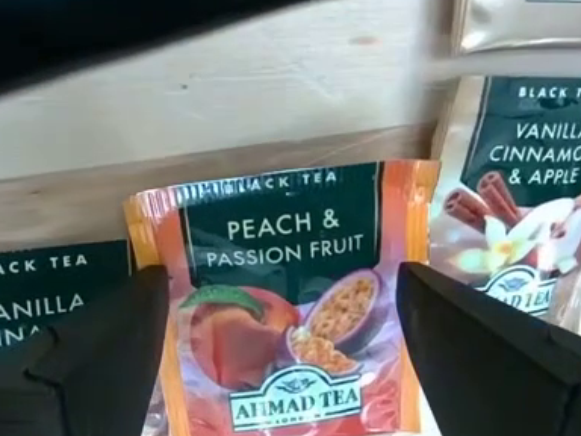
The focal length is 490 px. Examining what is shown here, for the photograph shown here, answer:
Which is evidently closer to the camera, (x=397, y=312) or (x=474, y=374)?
(x=474, y=374)

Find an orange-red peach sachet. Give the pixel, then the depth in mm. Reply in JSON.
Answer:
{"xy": [282, 303], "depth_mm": 112}

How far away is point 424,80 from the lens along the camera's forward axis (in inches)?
4.31

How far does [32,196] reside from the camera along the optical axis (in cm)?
9.1

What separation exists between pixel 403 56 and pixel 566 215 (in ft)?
0.216

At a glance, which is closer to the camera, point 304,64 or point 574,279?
point 304,64

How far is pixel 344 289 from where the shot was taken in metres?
0.115

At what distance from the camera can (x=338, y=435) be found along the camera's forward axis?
13.1 centimetres

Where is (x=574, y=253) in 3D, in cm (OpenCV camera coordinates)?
(7.8, 1.0, 14.3)

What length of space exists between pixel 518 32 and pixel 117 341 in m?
0.102

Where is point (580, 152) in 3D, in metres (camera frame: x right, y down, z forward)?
(0.071, -0.017, 0.128)

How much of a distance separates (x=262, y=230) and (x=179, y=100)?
32mm

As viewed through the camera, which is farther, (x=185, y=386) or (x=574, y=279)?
(x=574, y=279)

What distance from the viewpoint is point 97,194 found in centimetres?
9.6

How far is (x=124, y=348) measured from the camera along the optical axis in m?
0.077

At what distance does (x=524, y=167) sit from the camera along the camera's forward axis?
0.406 ft

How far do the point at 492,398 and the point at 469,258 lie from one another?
0.187 feet

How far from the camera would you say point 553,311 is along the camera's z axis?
0.491 feet
